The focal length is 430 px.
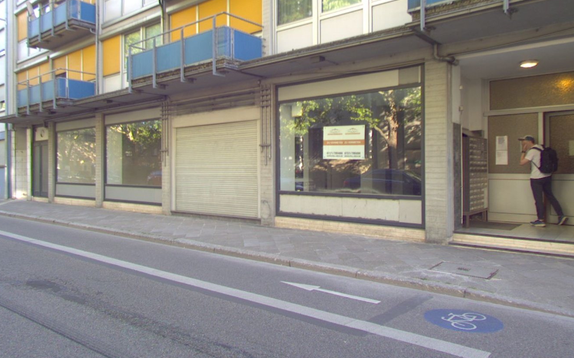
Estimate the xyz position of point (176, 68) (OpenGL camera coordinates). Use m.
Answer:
(-2.72, 2.64, -10.38)

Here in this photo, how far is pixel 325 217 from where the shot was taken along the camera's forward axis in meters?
9.63

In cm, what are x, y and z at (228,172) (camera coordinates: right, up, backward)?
(-156, 17, -1143)

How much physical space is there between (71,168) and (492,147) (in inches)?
639

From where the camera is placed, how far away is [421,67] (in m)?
8.31

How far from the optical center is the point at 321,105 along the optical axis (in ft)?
35.8

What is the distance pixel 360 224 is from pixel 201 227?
4.00 meters

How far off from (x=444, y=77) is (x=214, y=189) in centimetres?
647

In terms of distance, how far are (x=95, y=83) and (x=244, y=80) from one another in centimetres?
752

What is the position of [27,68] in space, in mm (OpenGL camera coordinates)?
(-11813, 4890, -18747)

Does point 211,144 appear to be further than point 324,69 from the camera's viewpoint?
Yes

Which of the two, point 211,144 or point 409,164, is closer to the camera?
point 211,144

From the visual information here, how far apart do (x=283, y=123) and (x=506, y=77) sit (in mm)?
4944

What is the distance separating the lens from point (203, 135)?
39.3ft

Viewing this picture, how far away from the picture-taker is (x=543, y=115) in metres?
9.28

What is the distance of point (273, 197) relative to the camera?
10446mm

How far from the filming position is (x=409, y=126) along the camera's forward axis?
1667 centimetres

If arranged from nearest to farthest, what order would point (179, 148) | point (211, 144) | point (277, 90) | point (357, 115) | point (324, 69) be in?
point (324, 69), point (277, 90), point (211, 144), point (179, 148), point (357, 115)

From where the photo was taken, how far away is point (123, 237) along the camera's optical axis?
33.2ft

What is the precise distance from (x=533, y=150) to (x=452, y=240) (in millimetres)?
2557

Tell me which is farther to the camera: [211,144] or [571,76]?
[211,144]

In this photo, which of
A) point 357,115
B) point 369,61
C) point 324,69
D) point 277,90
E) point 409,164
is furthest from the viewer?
point 409,164

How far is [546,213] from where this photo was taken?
351 inches
